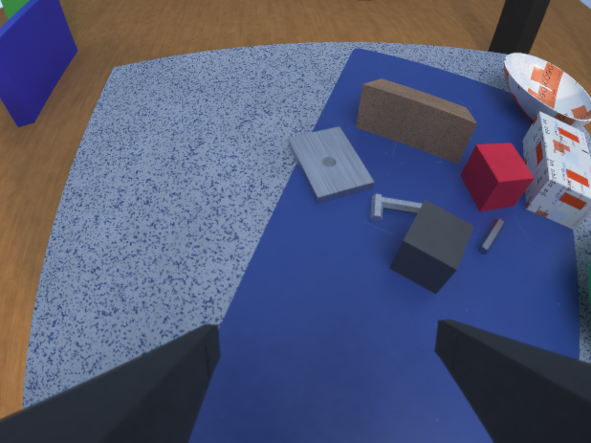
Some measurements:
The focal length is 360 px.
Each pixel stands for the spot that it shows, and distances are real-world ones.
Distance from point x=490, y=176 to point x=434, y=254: 9.7 centimeters
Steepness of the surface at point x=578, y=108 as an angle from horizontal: 53 deg
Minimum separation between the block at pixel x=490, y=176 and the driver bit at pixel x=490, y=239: 1.2 centimeters
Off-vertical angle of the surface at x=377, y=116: 0 deg
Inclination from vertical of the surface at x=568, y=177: 90 deg
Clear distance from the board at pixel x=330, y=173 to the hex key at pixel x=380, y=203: 0.9 centimeters
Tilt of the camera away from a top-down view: 34 deg
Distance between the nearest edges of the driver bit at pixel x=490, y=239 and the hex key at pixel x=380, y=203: 4.2 centimeters
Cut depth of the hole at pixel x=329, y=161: 0.4 centimeters
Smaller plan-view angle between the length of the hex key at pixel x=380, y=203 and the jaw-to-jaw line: 10 deg
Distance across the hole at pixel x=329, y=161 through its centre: 1.1 centimeters
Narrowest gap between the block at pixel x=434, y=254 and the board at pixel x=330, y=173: 4.6 centimeters
